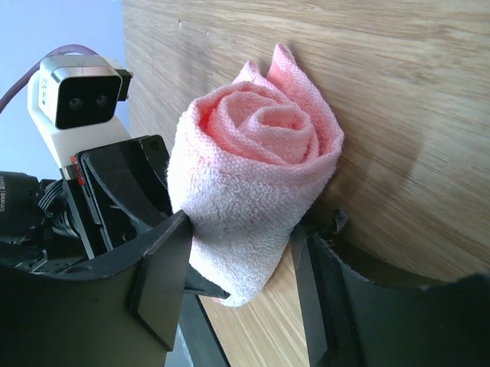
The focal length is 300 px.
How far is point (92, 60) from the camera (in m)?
0.195
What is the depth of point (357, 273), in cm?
7.5
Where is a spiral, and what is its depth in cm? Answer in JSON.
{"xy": [253, 160], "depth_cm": 10.8}
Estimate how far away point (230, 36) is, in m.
0.190
